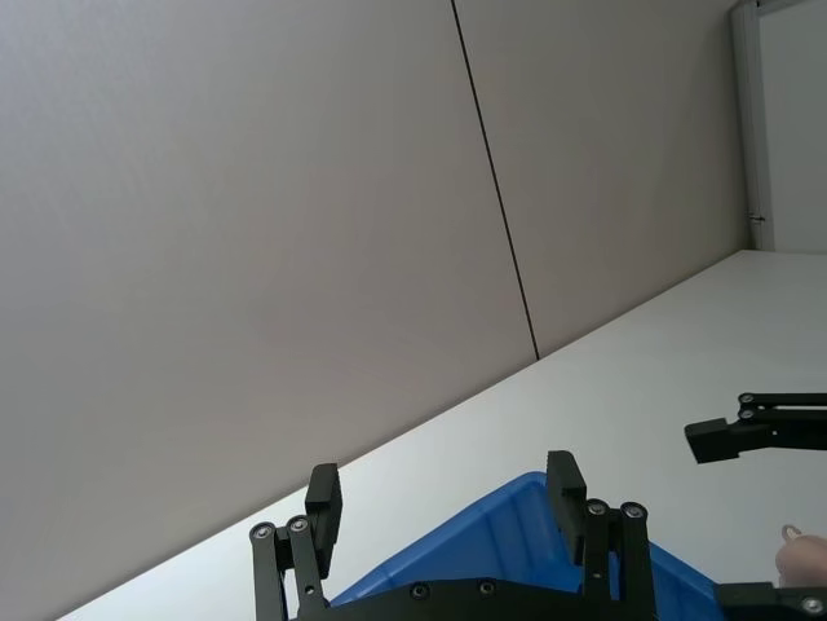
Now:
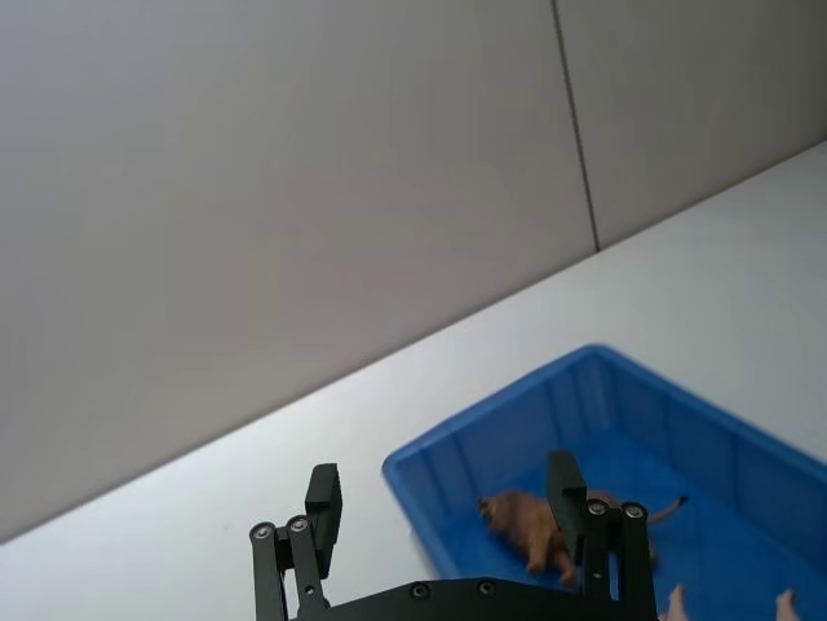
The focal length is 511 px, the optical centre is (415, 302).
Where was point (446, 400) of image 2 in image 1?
[387, 527]
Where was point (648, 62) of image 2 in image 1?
[571, 187]
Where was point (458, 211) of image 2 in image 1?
[398, 325]
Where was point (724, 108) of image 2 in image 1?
[641, 226]
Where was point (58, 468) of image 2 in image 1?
out of view
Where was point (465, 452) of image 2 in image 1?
hidden
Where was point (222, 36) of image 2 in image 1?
[165, 161]
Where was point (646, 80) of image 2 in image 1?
[571, 202]
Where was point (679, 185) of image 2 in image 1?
[607, 295]
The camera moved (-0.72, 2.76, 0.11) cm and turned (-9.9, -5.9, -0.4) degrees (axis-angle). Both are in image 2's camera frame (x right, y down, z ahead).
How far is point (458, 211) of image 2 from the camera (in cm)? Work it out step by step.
Match in image 1: (398, 325)
Lens distortion: small
With the camera's turn undone = (398, 325) rotated by (9.9, 5.9, 0.4) degrees = (451, 236)
Parallax in y = 236 - 211 = 25 px
Pixels from centre = 236 - 302 = -66 px
Depth = (focal length * move down - pixels from centre * move ahead) / parallax = (511 * 2.76 - (-66) * 0.11) / 25 = (1410.36 - (-7.26)) / 25 = 1417.62 / 25 = 56.7 cm
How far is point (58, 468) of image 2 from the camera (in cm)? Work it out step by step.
Match in image 1: out of view, so can't triangulate
Depth ≈ 47.4 cm
